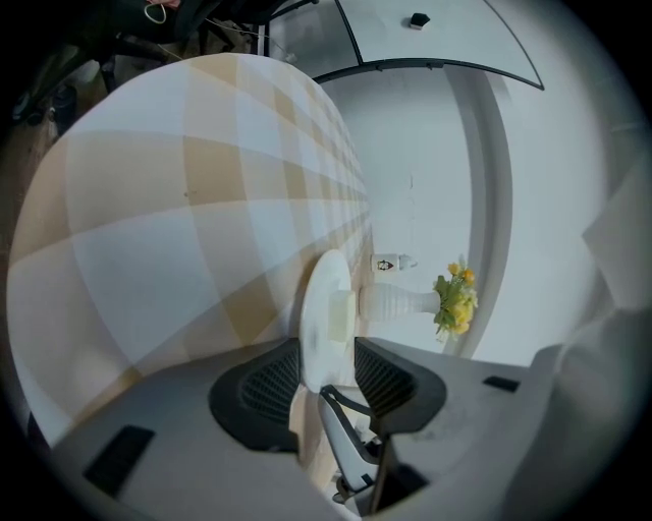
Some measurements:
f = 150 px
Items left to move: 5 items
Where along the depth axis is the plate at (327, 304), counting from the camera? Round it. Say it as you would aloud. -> fourteen centimetres
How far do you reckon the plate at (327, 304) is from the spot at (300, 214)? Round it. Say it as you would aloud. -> nine centimetres
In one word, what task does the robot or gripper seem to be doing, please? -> Grasping
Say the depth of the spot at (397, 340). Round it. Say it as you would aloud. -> one hundred centimetres
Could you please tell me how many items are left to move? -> 5 items
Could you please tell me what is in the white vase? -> There are yellow flowers with green leaves in the white vase.
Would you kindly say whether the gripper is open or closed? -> The gripper is open.
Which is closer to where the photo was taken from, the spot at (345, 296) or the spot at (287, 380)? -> the spot at (287, 380)
